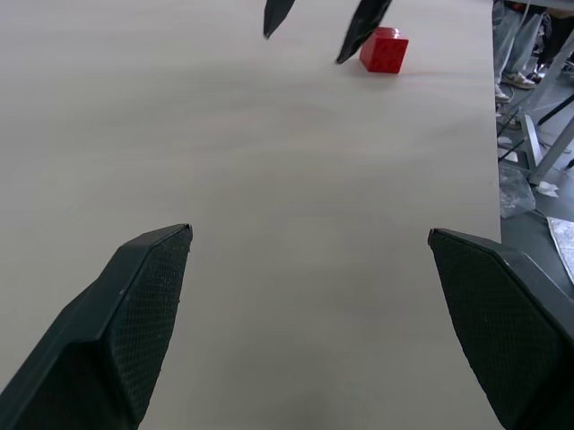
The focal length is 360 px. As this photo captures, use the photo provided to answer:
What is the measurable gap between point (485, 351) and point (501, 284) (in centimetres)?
1.6

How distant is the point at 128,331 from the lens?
0.063 metres

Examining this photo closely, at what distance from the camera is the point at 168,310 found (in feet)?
0.268

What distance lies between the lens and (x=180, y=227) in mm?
94

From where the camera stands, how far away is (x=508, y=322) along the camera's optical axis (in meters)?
0.067

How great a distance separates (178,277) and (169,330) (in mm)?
14

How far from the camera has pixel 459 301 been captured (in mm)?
85

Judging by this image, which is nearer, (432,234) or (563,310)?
(563,310)

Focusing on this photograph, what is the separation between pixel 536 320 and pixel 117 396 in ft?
0.245

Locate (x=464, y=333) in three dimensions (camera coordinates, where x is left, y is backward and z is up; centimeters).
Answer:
(-4.1, -8.2, -2.7)

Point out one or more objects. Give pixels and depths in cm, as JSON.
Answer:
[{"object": "red cube", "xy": [385, 48], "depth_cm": 34.1}]

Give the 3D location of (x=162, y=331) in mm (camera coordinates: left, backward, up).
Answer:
(27, -78, -26)

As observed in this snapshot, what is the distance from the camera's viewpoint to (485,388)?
73 millimetres

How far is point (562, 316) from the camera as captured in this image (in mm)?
59

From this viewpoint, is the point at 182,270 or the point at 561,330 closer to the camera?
the point at 561,330

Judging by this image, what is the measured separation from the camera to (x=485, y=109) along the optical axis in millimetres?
330

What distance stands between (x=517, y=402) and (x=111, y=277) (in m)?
0.079
